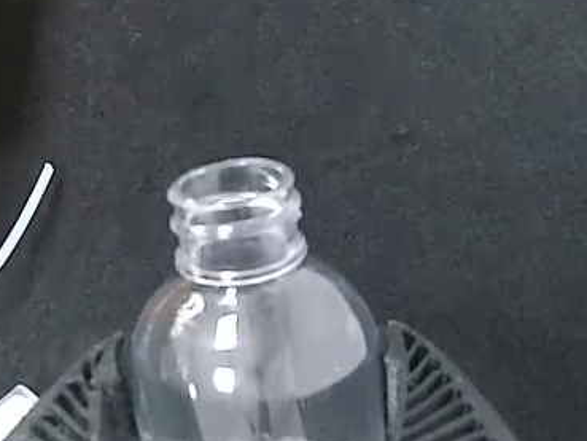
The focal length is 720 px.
How far apart are the point at (196, 398) and the point at (295, 70) in real space, point to point in centimetres? Tell me briefly.
Answer: Estimated: 17.4 cm.
How far from the camera would you say the point at (196, 398) is in centimetres? Answer in a sentence.
Answer: It's 11.7 cm away.
Checking: how far is the point at (288, 421) from my camera right now in centimetres? Tell me briefly.
Answer: About 11.7 cm.
For this image, is the camera closer to the point at (320, 379) or not, when compared with the point at (295, 70)? (yes/no)
Answer: Yes.
How far away from the viewer does the point at (466, 26) sit in centimetres? Answer in a sentence.
Answer: The depth is 28.9 cm.
